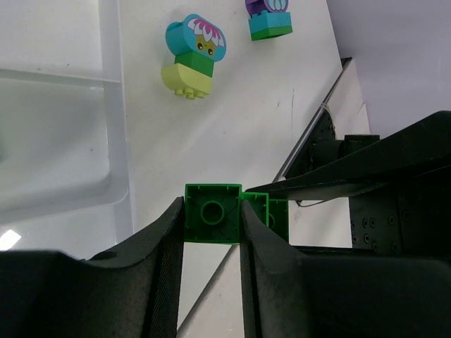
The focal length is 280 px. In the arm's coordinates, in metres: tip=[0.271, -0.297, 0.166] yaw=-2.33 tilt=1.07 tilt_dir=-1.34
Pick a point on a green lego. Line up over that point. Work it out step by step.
Green lego: pixel (212, 204)
Going straight down, the gripper lands at: (210, 202)
Gap right in the image ≈ 0.001 m
Gap up in the image ≈ -0.001 m
Image right, in the arm's axes = (cos(yaw), sin(yaw)) = (cos(-2.33), sin(-2.33)) = (-0.688, -0.725)
Image up, in the arm's axes = (-sin(yaw), cos(yaw)) = (0.725, -0.688)
Move = gap right * image right + gap up * image up = 0.001 * (-0.688, -0.725) + (-0.001) * (0.725, -0.688) = (-0.001, 0.000) m
Target = tip + move = (0.271, -0.297) + (-0.001, 0.000) = (0.270, -0.297) m
Distance to move = sqrt((-0.001)^2 + 0.000^2) = 0.001 m
Lined up to begin with (within 0.02 m)? 0.001 < 0.02, so yes
